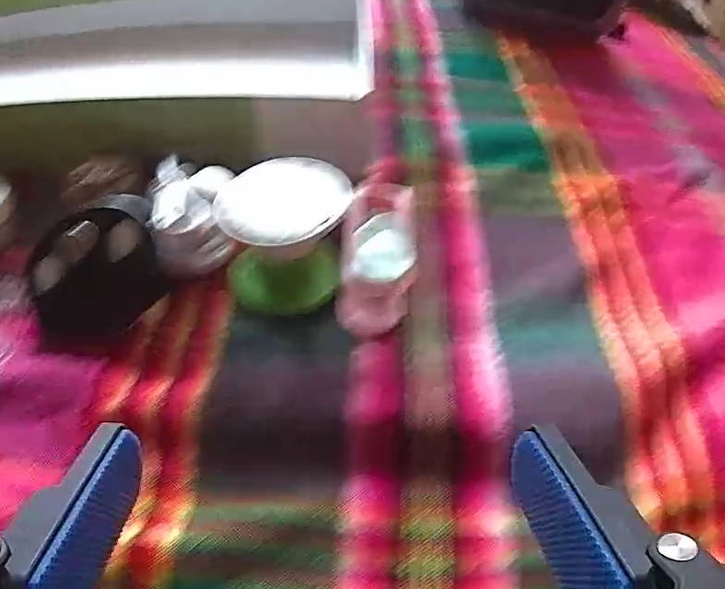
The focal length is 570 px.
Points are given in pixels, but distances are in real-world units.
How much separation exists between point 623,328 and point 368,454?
0.300 feet

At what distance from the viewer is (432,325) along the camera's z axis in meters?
0.164

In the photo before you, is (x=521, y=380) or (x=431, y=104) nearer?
(x=521, y=380)

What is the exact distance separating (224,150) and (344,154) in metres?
0.043

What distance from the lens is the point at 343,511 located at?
0.126 metres

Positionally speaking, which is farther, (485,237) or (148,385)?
(485,237)

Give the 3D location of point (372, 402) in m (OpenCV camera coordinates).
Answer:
(0.003, 0.028, 0.143)

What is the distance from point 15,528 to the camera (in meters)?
0.070

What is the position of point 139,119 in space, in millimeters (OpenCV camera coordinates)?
(-79, -62, 183)

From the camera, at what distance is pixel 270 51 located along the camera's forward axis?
0.273 metres

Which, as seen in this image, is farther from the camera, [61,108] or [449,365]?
[61,108]

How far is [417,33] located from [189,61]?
5.19 inches

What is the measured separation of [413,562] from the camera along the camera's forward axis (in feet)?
0.389

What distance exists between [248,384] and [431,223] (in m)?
0.086

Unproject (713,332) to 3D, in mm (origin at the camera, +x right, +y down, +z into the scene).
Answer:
(120, 13, 167)

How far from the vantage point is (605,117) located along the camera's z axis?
0.843ft

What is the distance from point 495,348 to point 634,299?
5.8cm

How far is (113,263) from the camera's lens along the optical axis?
145 millimetres

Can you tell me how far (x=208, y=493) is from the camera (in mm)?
125

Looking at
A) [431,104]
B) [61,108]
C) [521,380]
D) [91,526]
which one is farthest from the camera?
[431,104]

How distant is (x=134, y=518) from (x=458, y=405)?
8.6cm

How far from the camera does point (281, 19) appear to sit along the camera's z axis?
0.967 ft

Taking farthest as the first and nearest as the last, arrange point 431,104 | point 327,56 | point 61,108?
1. point 327,56
2. point 431,104
3. point 61,108
